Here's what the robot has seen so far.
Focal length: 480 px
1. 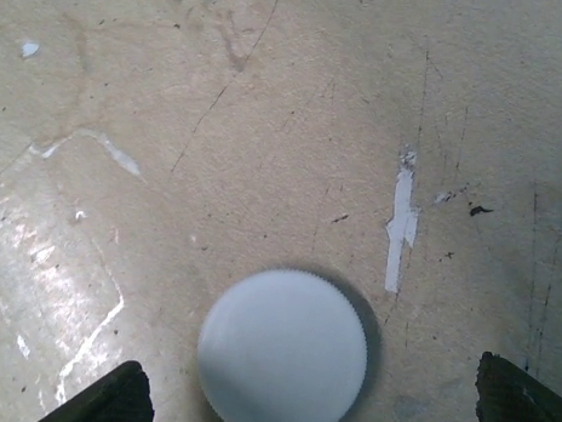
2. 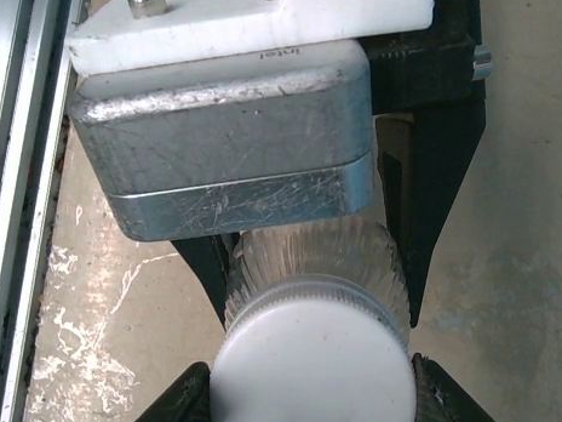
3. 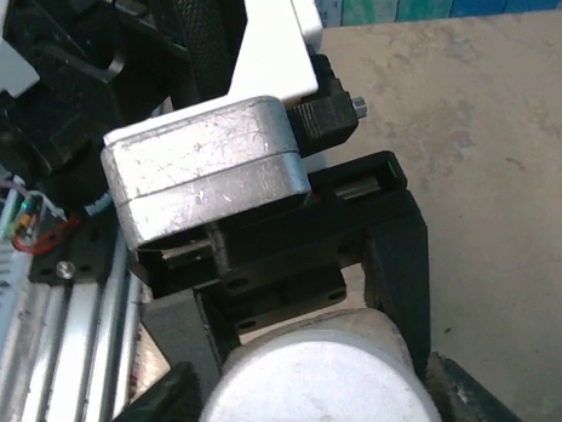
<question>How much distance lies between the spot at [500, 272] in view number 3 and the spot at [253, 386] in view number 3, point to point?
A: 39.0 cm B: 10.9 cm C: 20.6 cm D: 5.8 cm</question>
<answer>A</answer>
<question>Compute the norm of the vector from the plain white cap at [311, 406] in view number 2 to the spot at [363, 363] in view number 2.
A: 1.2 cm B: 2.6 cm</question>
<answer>A</answer>
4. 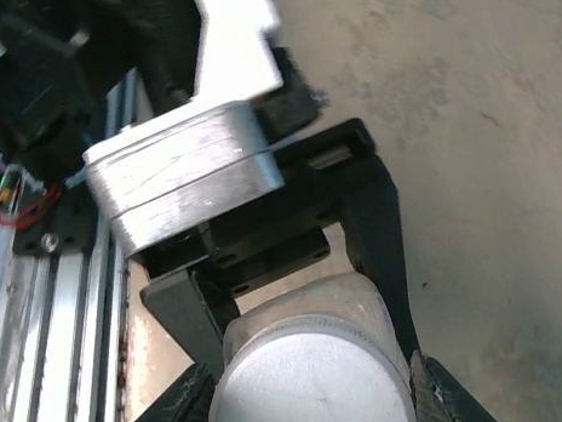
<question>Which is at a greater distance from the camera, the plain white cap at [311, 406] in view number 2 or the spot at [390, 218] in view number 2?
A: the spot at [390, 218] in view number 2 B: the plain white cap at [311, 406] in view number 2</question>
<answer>A</answer>
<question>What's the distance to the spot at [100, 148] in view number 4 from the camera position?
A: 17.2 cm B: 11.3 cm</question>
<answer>B</answer>
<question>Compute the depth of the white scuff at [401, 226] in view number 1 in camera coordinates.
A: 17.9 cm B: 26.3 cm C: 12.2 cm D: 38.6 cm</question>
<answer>C</answer>
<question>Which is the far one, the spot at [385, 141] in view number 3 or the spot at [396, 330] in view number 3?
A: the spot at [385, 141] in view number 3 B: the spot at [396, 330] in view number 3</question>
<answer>A</answer>
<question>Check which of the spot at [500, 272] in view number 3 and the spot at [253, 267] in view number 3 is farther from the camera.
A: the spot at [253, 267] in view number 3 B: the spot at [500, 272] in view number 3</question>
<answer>B</answer>
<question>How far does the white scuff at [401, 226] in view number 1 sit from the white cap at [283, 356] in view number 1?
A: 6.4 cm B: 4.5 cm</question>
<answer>B</answer>
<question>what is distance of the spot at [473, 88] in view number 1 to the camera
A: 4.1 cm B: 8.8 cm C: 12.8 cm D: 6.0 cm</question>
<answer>C</answer>
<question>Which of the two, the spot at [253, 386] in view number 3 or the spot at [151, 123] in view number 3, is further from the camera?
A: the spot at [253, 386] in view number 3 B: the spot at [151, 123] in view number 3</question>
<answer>B</answer>
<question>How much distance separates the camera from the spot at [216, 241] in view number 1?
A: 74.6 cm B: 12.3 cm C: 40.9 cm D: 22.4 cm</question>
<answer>B</answer>
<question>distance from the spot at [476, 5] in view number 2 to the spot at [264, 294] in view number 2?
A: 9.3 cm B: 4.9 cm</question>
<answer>A</answer>
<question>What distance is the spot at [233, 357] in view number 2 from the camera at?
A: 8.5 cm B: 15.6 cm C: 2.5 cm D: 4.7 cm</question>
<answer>A</answer>
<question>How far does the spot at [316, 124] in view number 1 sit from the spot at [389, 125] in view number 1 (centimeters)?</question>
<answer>2.0 cm</answer>
